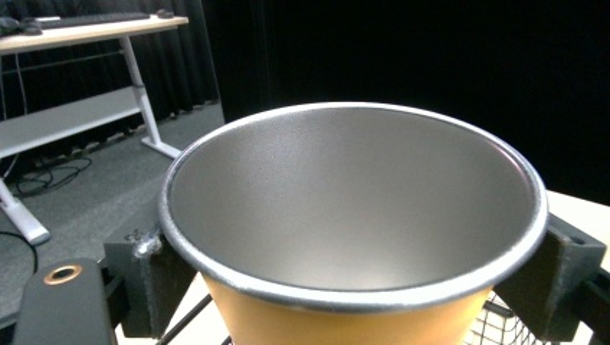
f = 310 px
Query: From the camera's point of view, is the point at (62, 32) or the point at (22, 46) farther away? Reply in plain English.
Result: Probably the point at (62, 32).
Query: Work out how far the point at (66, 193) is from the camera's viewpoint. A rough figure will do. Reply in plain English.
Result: Somewhere near 1.6 meters.
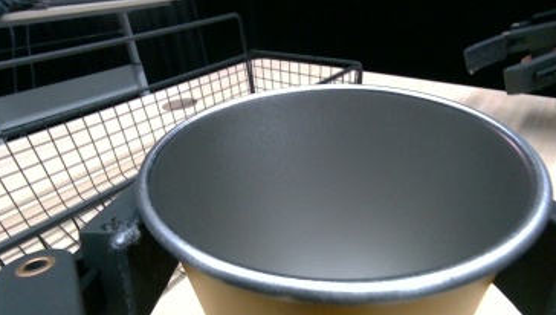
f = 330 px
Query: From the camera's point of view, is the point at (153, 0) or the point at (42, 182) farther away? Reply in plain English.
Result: Probably the point at (153, 0).
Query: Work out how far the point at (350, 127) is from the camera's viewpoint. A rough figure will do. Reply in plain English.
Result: Somewhere near 0.1 meters.
